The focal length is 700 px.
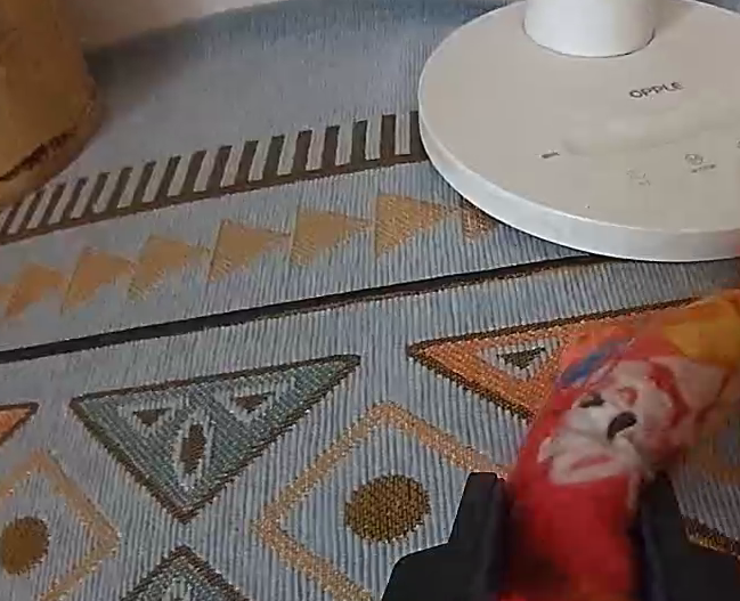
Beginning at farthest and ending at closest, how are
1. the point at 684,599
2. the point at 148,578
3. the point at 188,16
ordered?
the point at 188,16 → the point at 148,578 → the point at 684,599

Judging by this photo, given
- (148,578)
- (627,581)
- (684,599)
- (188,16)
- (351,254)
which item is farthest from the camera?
(188,16)

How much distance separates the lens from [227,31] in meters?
0.308

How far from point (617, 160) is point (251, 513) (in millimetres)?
141

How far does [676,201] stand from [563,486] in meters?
0.107

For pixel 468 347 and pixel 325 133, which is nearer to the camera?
pixel 468 347

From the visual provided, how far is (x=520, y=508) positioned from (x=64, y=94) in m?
0.249

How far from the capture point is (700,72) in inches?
8.70

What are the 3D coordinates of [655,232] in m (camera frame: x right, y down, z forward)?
(0.075, -0.019, 0.175)

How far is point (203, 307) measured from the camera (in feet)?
0.675

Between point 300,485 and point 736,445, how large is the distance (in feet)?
0.337

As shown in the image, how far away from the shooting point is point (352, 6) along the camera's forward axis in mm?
302

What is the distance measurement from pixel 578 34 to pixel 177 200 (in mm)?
154

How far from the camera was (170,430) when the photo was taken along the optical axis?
17.8cm

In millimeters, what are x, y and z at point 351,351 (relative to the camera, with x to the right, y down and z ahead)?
(-5, 13, 184)

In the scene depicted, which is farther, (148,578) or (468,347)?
(468,347)

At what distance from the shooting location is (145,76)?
0.307 meters

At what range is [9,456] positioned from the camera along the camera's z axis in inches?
7.17

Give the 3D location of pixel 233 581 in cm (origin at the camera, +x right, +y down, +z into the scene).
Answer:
(-3.3, 6.1, 14.7)

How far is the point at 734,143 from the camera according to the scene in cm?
19.2

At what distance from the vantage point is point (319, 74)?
0.928 feet

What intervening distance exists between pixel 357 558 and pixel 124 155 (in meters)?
0.195

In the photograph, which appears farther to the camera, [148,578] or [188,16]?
[188,16]
